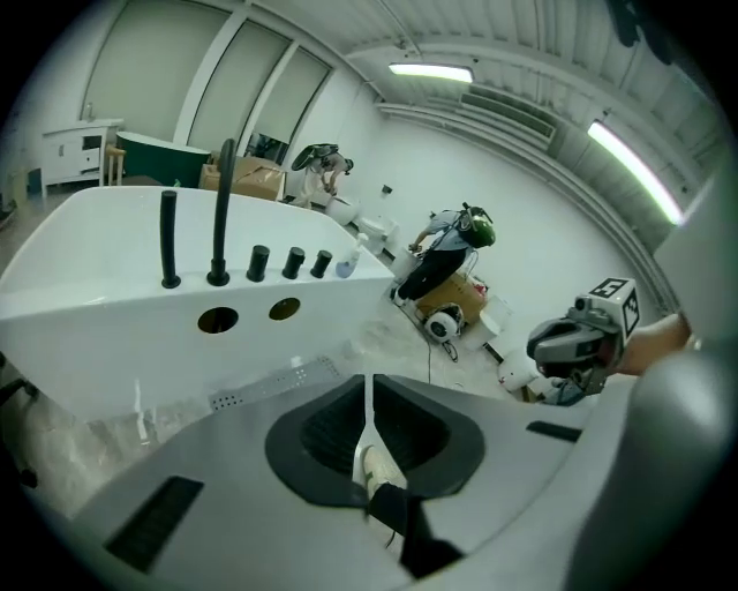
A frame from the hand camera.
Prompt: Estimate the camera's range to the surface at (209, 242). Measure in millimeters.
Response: roughly 458 mm

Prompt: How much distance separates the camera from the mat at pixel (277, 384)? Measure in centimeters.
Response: roughly 71 cm

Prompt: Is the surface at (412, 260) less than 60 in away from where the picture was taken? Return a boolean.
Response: false

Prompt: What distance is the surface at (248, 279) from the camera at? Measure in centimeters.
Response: roughly 37 cm

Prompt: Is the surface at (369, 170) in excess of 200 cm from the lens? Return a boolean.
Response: true

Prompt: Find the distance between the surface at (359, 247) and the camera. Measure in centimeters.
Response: roughly 56 cm

